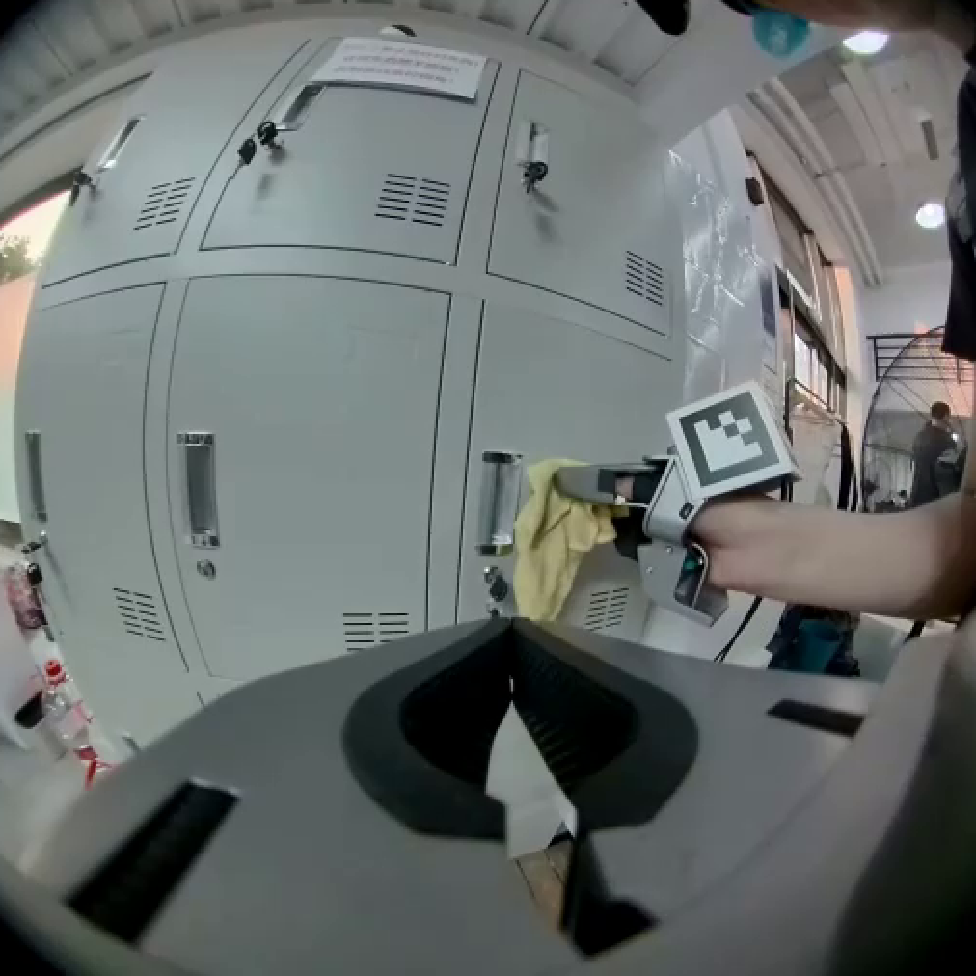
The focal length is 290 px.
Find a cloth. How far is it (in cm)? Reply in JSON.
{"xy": [554, 537], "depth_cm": 27.8}
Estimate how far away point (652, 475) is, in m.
0.200
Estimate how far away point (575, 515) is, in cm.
27.0
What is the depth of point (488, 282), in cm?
25.6
